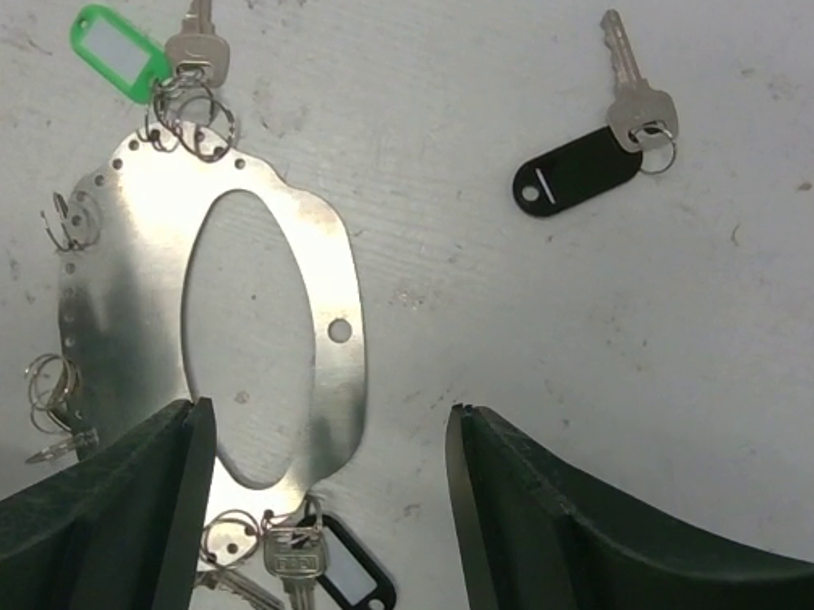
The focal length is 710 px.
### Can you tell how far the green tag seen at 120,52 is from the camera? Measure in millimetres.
~276 millimetres

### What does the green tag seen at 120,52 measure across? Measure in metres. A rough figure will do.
~0.02 metres

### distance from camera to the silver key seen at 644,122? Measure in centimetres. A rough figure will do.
~25 centimetres

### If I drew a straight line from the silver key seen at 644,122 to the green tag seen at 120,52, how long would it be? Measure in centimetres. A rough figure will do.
~20 centimetres

